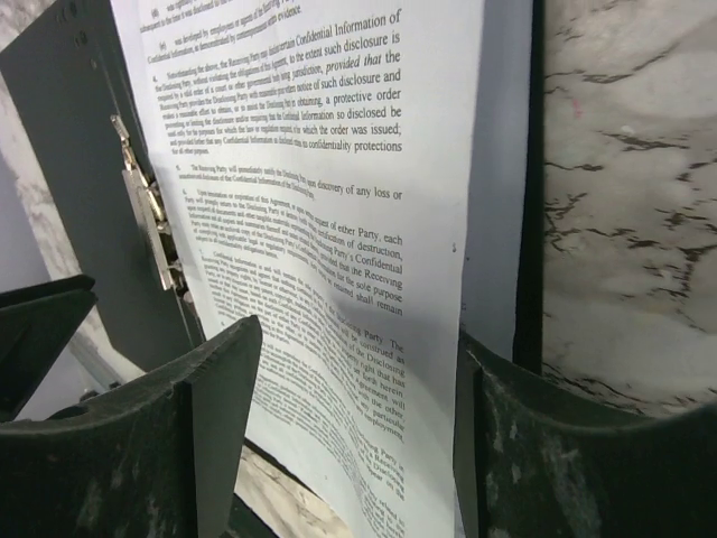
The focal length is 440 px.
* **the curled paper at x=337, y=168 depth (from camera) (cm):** 15
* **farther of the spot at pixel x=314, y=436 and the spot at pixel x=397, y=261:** spot at pixel x=314, y=436
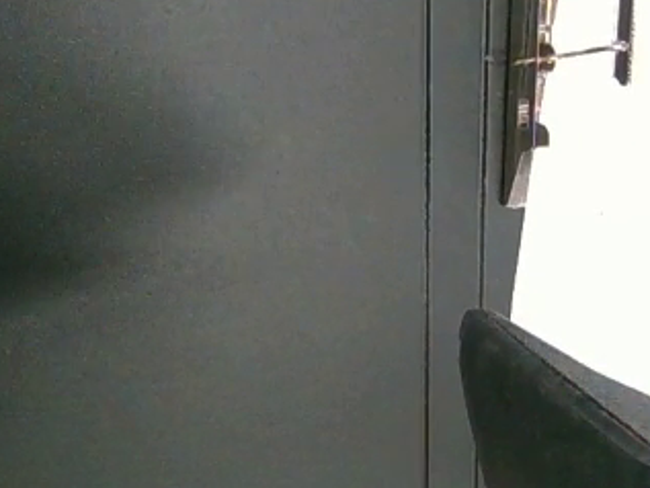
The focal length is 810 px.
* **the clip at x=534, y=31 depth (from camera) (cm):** 22
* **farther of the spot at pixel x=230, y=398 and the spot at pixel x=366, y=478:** spot at pixel x=366, y=478
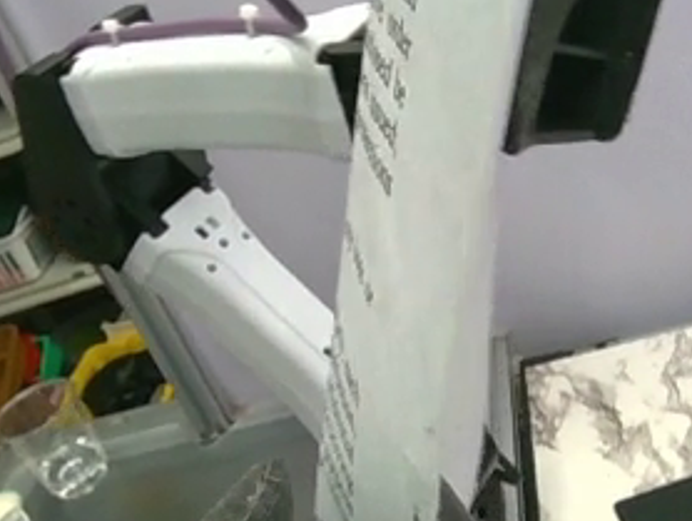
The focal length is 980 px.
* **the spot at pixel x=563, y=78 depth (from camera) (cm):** 29
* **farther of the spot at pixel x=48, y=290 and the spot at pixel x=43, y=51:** spot at pixel x=48, y=290
